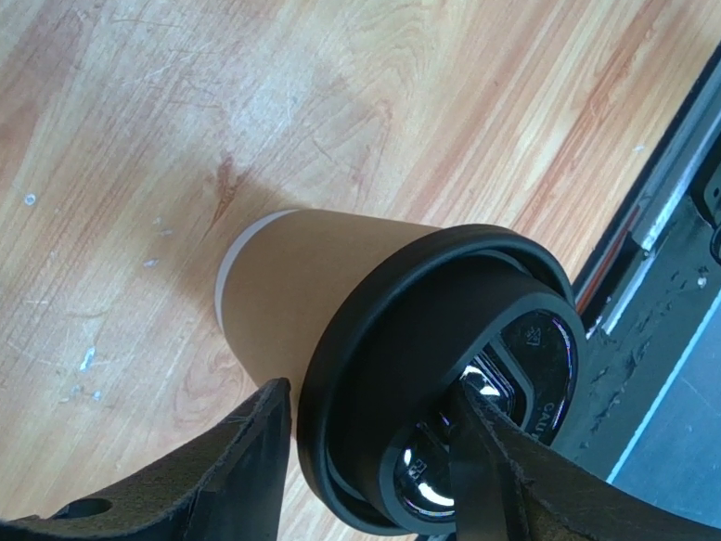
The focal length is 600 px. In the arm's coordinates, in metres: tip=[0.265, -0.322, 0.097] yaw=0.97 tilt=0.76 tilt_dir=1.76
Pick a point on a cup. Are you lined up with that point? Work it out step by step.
Cup: pixel (304, 282)
Going straight down, the gripper lands at: (366, 398)
Gap right in the image: about -0.001 m
Gap up in the image: about 0.023 m
Image right, in the arm's axes = (cos(yaw), sin(yaw)) = (cos(0.97), sin(0.97)) = (0.565, 0.825)
Image up, in the arm's axes = (-sin(yaw), cos(yaw)) = (-0.825, 0.565)
Move = gap right * image right + gap up * image up = -0.001 * (0.565, 0.825) + 0.023 * (-0.825, 0.565) = (-0.020, 0.012) m
Goal = tip + move = (0.265, -0.322) + (-0.020, 0.012) = (0.245, -0.310) m
Length of the move = sqrt((-0.020)^2 + 0.012^2) = 0.023 m
Lined up (within 0.02 m)? 0.023 >= 0.02, so no
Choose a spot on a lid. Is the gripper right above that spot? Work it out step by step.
Lid: pixel (436, 372)
Going straight down, the gripper lands at: (366, 398)
Gap right in the image: about 0.005 m
Gap up in the image: about 0.014 m
Image right, in the arm's axes = (cos(yaw), sin(yaw)) = (cos(0.97), sin(0.97)) = (0.565, 0.825)
Image up, in the arm's axes = (-sin(yaw), cos(yaw)) = (-0.825, 0.565)
Move = gap right * image right + gap up * image up = 0.005 * (0.565, 0.825) + 0.014 * (-0.825, 0.565) = (-0.009, 0.012) m
Goal = tip + move = (0.265, -0.322) + (-0.009, 0.012) = (0.256, -0.310) m
Length of the move = sqrt((-0.009)^2 + 0.012^2) = 0.015 m
Lined up (within 0.02 m)? 0.015 < 0.02, so yes
